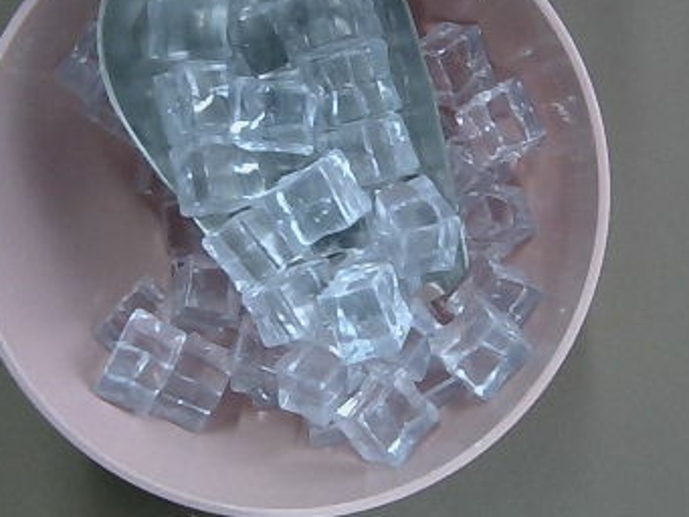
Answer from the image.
How far would I have to move to get from pixel (528, 219) to pixel (37, 47) in a straight line in cm? Tell me briefly.
Around 17.6cm, point to point.
How far would I have to move to get from pixel (142, 275) to pixel (162, 338) in a straight line in cm? Tell me briefly.
Around 4.8cm, point to point.
How far would I have to move to get from pixel (225, 380) to pixel (310, 168) in a straight line in cm? Tell me briefly.
Around 8.5cm, point to point.
whether pixel (310, 168) is farther from the viewer than pixel (93, 120)
No
Checking: how far is pixel (37, 47) from my camera right now in cm? Answer in a sentence.
It's roughly 30.3cm from the lens.
I want to know how far pixel (528, 219) is from the camera. Report lengths in cm. Tell me briefly.
Depth: 33.4cm.
